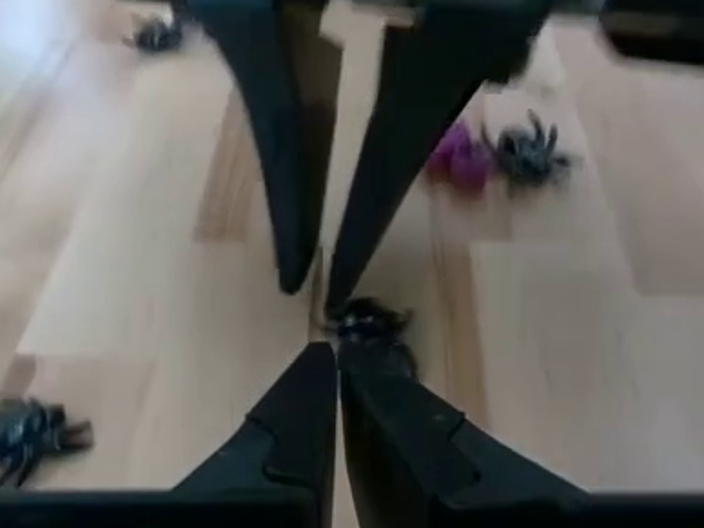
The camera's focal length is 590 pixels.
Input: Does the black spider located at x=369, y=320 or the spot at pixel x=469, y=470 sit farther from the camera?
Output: black spider located at x=369, y=320
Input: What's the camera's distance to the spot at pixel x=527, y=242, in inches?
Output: 7.1
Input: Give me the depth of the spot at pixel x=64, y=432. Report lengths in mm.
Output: 141
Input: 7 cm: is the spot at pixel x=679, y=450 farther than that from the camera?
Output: yep
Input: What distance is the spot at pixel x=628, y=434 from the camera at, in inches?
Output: 5.6
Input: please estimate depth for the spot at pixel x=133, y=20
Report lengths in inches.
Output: 10.9
